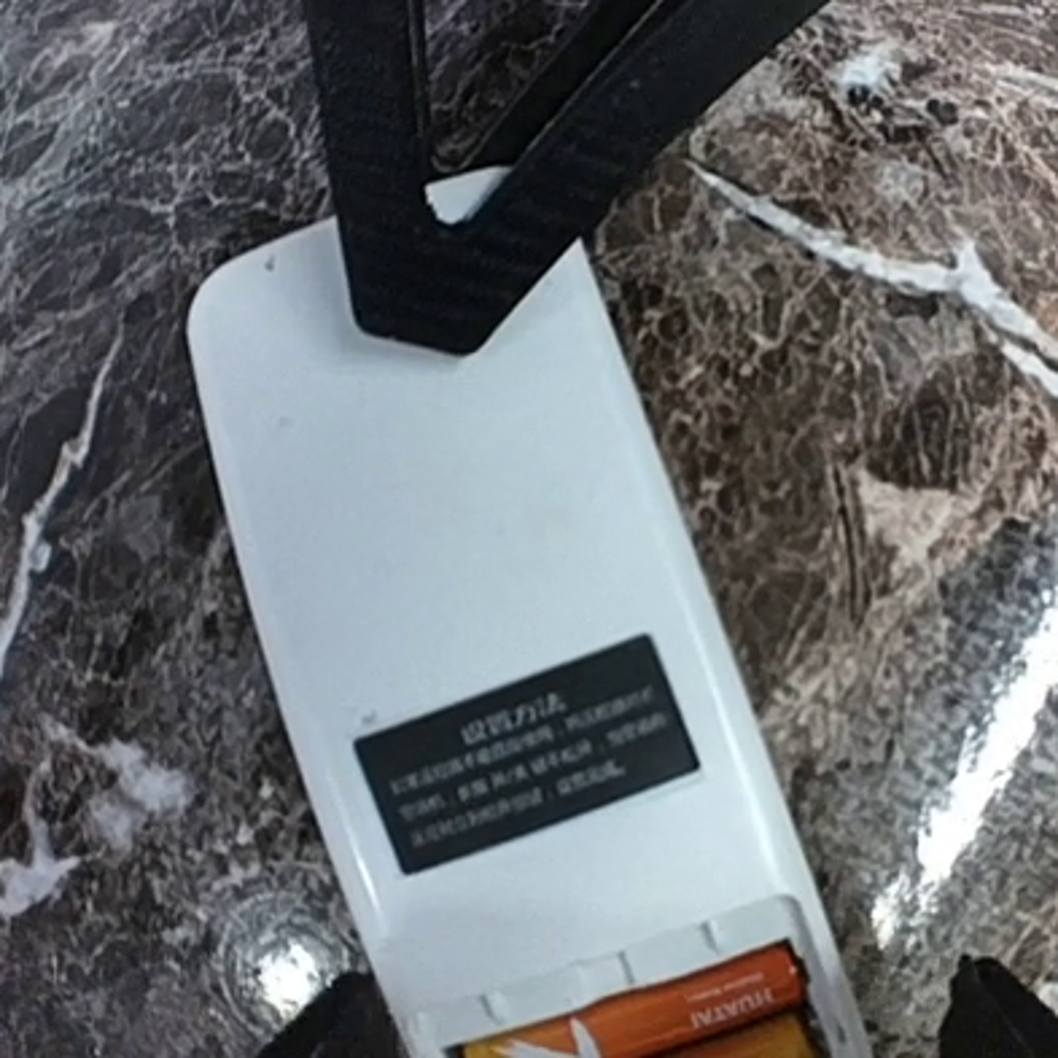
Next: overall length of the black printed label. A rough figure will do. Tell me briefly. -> About 36 mm, I think.
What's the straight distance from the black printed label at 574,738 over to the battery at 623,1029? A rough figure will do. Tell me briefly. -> About 35 mm, straight-line.
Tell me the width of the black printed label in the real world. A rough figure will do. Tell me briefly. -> 17 mm, roughly.
